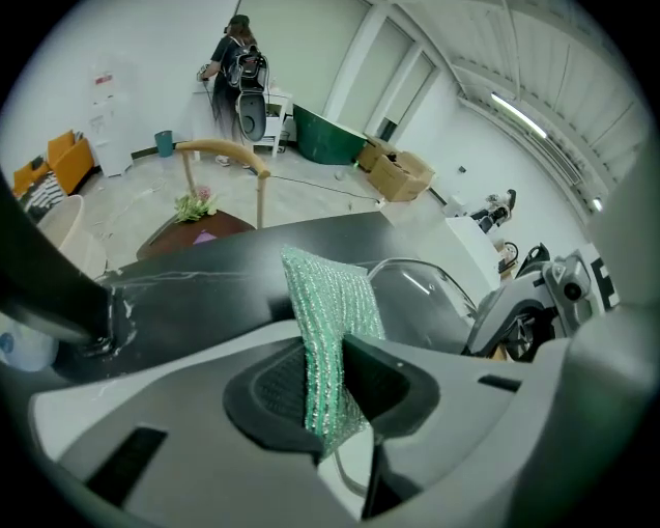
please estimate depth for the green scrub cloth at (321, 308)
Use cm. 10 centimetres
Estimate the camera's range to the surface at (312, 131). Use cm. 159 centimetres
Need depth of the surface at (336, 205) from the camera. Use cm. 155 centimetres
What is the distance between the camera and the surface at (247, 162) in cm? 39 centimetres
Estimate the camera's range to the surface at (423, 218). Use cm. 232 centimetres
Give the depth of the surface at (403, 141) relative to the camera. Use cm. 287 centimetres
